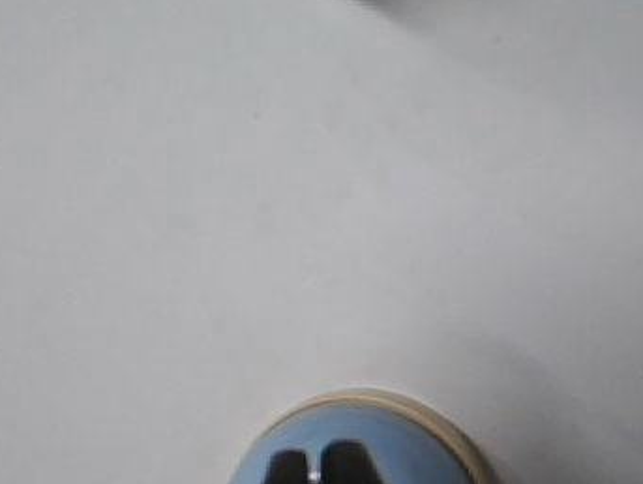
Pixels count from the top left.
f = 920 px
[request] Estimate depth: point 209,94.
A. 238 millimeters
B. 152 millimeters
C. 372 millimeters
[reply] A
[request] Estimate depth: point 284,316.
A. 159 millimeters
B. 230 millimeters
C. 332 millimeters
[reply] B
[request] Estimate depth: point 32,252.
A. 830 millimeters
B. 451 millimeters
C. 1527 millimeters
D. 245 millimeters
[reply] D
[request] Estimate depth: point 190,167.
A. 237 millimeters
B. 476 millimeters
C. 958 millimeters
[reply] A
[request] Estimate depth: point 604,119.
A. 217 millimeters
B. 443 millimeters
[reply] A
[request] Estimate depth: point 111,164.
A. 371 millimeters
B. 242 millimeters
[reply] B
